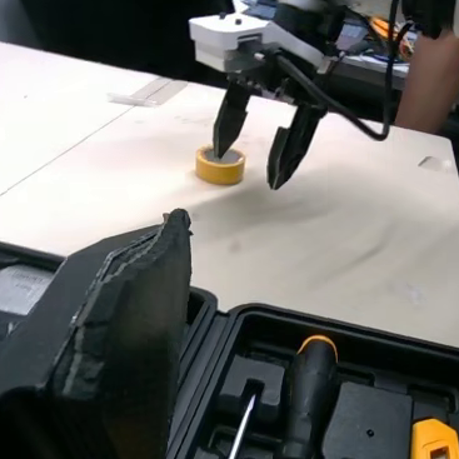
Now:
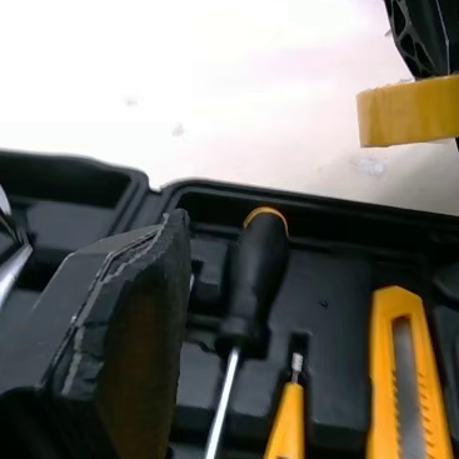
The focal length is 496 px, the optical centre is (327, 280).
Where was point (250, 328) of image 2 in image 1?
[306, 452]
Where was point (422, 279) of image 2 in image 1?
[457, 415]
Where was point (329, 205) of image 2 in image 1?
[375, 337]
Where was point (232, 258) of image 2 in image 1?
[289, 381]
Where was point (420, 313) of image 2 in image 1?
[457, 447]
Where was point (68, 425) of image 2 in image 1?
on the gripper
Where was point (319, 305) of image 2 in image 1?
[366, 434]
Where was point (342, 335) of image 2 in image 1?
out of view
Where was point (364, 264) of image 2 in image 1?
[406, 395]
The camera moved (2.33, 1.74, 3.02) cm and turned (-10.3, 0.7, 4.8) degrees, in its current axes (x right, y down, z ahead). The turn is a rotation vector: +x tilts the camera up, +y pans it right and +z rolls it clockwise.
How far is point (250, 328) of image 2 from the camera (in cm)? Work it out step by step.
In image 1: (306, 452)
Lens distortion: small
Corrected for the turn = (306, 452) rotated by (10.3, -0.7, -4.8) degrees = (311, 358)
Parallax in x = 311 - 250 = 61 px
Pixels from centre = 311 - 327 = -16 px
Depth = (focal length * move right - pixels from centre * move ahead) / parallax = (496 * 2.33 - (-16) * 3.02) / 61 = (1155.68 - (-48.32)) / 61 = 1204 / 61 = 19.7 cm
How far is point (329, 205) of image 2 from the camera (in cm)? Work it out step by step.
In image 1: (375, 337)
Lens distortion: small
Corrected for the turn = (375, 337) rotated by (10.3, -0.7, -4.8) degrees = (370, 244)
Parallax in x = 370 - 329 = 41 px
Pixels from centre = 370 - 327 = 43 px
Depth = (focal length * move right - pixels from centre * move ahead) / parallax = (496 * 2.33 - 43 * 3.02) / 41 = (1155.68 - 129.86) / 41 = 1025.82 / 41 = 25.0 cm
